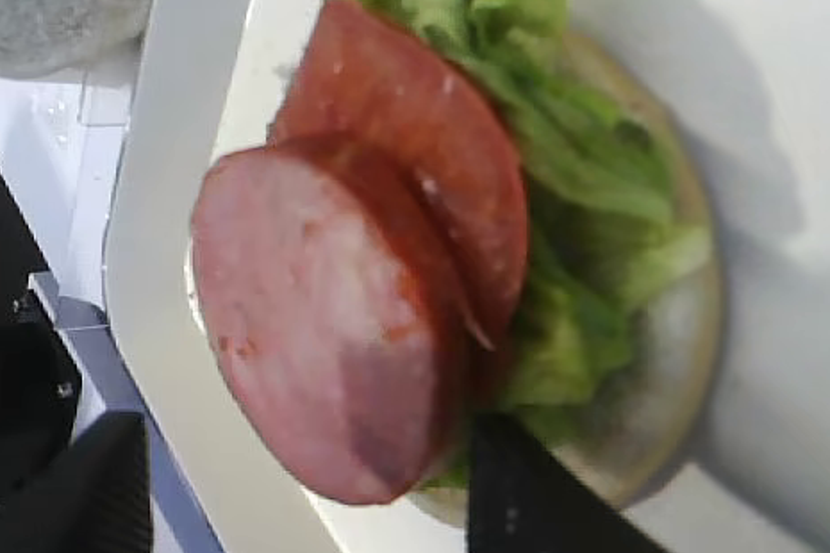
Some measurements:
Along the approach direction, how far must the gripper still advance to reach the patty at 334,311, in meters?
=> 0.017
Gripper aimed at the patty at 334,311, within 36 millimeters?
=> yes
